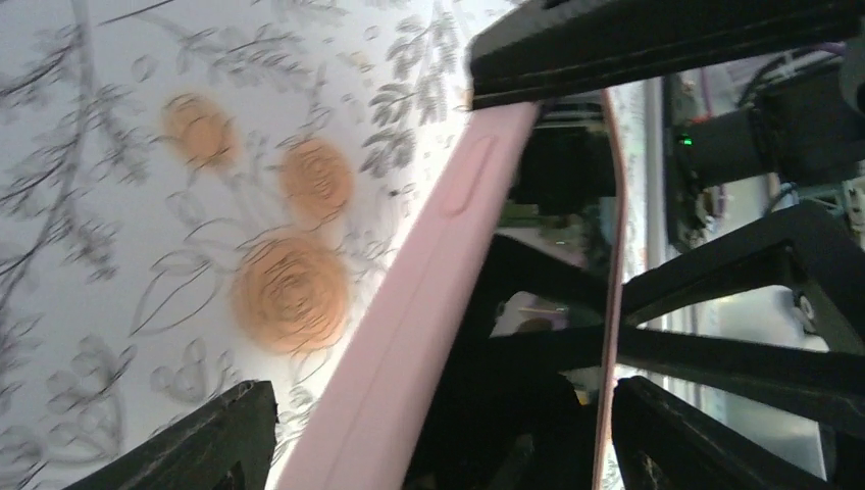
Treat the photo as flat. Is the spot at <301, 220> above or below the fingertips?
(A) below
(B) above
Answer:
(B)
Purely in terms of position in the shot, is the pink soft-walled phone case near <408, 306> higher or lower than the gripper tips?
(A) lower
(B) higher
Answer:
(B)
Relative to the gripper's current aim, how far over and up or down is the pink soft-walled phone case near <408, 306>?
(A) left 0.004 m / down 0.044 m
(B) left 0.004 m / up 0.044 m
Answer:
(B)
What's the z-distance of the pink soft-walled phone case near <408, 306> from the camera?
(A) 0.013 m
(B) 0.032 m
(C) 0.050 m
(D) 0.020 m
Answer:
(C)
